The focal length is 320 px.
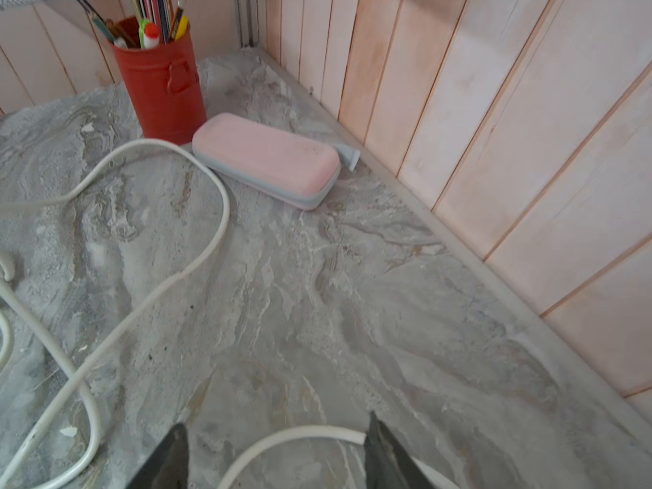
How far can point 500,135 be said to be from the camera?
31.7cm

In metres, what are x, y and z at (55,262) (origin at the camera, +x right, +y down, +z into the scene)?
(-0.280, 0.017, 0.297)

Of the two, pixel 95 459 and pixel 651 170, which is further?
pixel 651 170

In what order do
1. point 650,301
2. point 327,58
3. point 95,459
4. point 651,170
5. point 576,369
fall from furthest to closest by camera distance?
point 327,58
point 576,369
point 650,301
point 651,170
point 95,459

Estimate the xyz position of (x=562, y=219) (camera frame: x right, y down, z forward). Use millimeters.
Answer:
(191, -18, 299)

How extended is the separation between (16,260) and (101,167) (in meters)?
0.136

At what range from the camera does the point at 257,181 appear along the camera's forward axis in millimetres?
353

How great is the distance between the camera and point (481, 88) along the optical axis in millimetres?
317

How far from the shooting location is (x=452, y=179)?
375mm

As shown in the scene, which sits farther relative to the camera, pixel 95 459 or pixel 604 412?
pixel 604 412

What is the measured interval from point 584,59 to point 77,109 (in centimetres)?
59.0

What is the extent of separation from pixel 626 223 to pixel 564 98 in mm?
95

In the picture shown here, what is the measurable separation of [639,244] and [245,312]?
0.301 m

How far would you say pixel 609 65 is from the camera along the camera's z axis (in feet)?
0.805

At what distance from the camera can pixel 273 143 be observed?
0.365 meters

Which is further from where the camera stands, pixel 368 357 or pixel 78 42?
pixel 78 42

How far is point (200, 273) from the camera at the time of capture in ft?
1.008

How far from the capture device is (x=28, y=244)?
30.5 cm

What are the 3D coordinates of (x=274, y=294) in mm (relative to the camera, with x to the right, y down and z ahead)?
(-51, 45, 303)

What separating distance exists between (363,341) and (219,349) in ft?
0.410

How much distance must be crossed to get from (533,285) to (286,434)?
0.264 meters

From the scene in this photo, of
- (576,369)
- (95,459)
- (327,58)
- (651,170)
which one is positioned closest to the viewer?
(95,459)

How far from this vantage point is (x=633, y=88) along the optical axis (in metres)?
0.240
